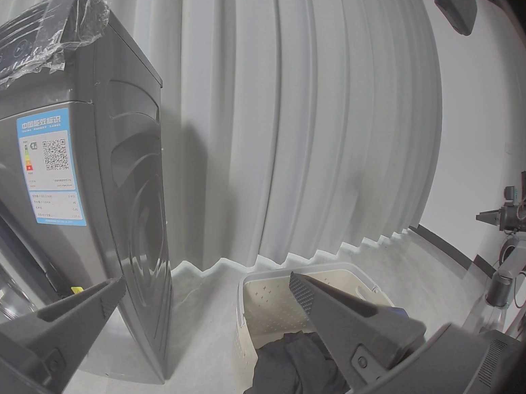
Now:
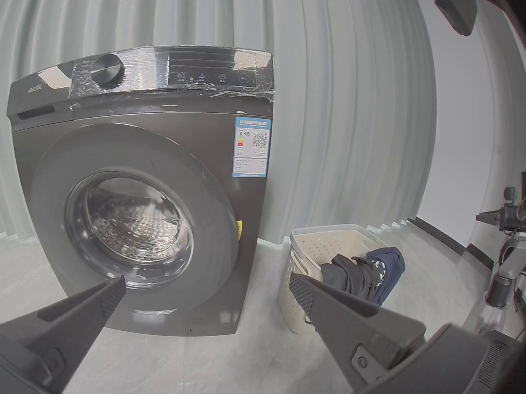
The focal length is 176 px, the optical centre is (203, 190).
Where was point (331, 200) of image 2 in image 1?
[316, 213]
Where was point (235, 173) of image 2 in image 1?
[40, 218]
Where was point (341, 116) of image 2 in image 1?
[328, 106]
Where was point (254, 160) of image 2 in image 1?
[56, 194]
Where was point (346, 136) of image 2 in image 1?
[336, 131]
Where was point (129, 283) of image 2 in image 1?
hidden
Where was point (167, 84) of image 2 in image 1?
out of view
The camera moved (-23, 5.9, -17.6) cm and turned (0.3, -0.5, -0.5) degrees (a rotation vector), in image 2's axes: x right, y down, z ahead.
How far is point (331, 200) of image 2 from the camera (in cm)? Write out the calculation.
Match in image 1: (316, 213)
Lens distortion: too large to triangulate
Depth by eye ~ 97.1 cm
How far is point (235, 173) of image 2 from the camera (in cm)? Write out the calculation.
Match in image 1: (40, 218)
Lens distortion: too large to triangulate
Depth by eye ~ 32.1 cm
